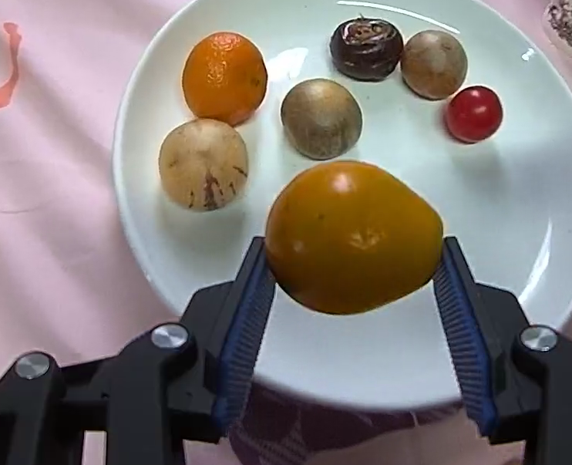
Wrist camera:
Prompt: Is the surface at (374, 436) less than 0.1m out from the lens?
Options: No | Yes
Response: No

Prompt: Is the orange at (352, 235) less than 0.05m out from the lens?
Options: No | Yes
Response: No

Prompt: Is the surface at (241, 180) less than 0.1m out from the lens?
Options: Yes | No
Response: No

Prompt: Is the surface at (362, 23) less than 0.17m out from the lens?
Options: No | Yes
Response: No

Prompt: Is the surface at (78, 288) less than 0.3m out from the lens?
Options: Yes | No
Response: Yes

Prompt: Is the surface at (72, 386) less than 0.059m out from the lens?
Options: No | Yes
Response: No

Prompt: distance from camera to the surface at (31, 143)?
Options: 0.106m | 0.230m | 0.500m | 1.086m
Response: 0.230m

